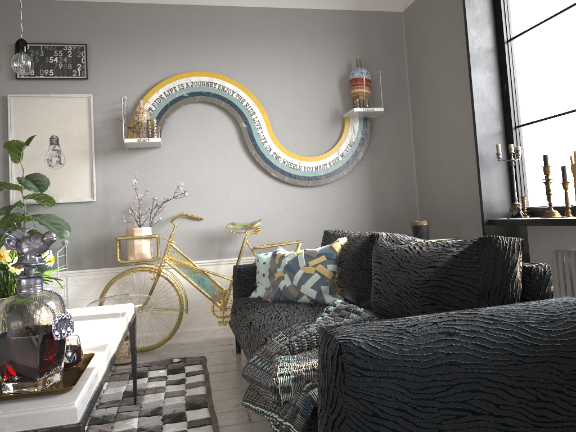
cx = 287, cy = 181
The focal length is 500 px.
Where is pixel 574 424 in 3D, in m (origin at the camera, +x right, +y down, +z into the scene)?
(0.77, 0.65, 1.34)

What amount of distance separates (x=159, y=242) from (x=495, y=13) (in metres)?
2.87

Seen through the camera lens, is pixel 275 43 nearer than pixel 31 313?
No

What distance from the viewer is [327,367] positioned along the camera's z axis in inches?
50.2

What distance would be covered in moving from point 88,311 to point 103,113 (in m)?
1.89

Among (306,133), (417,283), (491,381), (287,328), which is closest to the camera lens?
(491,381)

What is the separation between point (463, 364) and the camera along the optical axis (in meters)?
1.27

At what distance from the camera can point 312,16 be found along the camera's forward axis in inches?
165

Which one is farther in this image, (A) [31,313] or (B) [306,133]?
(B) [306,133]

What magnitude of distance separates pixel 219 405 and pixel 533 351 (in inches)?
63.0

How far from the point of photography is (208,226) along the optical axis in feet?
12.7

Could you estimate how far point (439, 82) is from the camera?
3.83 meters

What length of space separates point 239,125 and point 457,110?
164 centimetres

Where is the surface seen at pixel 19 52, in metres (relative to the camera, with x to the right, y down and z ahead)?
(-0.97, -0.47, 1.81)

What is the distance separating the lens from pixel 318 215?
406cm

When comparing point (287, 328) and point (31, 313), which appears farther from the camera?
point (287, 328)

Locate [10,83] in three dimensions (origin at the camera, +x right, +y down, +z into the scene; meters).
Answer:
(-2.03, -0.72, 3.64)

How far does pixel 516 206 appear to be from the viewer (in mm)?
3152

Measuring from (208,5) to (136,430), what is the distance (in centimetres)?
311

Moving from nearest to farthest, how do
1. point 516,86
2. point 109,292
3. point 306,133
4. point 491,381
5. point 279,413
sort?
point 491,381
point 279,413
point 516,86
point 109,292
point 306,133

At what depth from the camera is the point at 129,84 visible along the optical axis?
3.82 metres

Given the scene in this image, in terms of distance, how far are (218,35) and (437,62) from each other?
1.74 meters

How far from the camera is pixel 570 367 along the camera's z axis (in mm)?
1342
